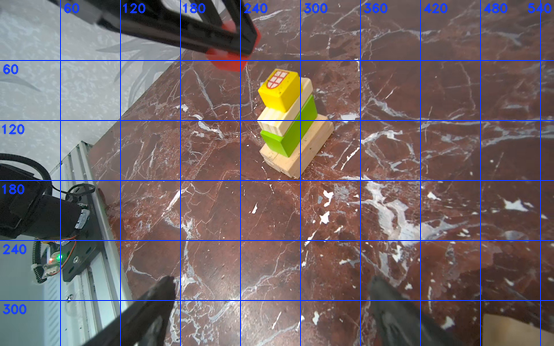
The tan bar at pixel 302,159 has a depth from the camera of 22.1 centimeters.
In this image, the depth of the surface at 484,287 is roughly 13.7 centimeters.
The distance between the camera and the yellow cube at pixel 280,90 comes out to 17.3 centimeters.
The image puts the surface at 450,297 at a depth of 14.1 centimeters.
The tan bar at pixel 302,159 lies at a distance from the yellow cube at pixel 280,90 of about 7.7 centimeters.
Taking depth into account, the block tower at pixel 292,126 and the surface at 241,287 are 16.4 centimeters apart.
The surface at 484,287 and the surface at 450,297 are 2.3 centimeters apart.
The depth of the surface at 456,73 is 21.5 centimeters.
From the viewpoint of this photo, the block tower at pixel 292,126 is 19.7 centimeters away.
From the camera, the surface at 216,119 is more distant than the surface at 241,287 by 15.1 centimeters.
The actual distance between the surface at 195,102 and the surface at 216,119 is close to 9.8 centimeters.
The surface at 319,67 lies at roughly 30.9 centimeters from the camera.
